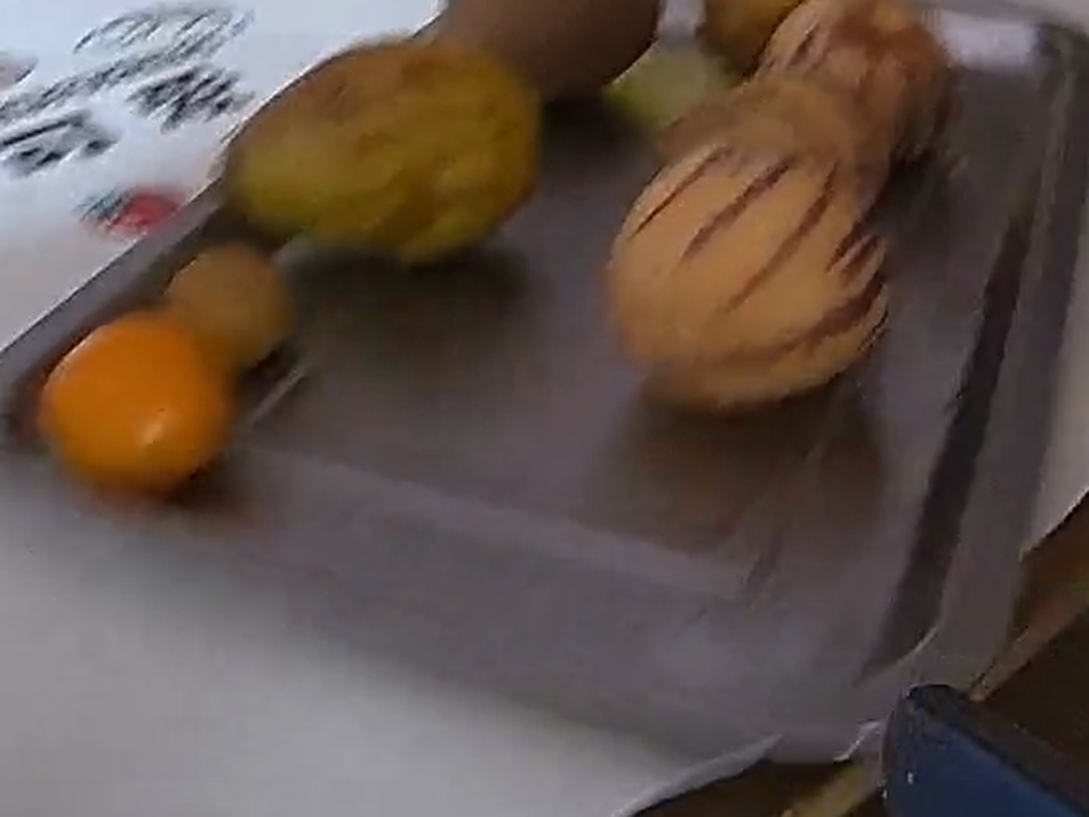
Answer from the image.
In actual dimensions, is the orange at pixel <142, 398> or the brownish round fruit at pixel <751, 261> shorter in length? Answer: the orange
Could you work out how the orange at pixel <142, 398> must move to reach the dark metal tray at pixel <458, 485>, in terms of the camera's left/right, up/down and forward/back? Use cm. Roughly is fine. Answer: right: 6 centimeters, down: 2 centimeters, forward: 1 centimeter
Find the brownish round fruit at pixel <751, 261> in the image. Is the orange at pixel <142, 398> to the right or left of it? Answer: left
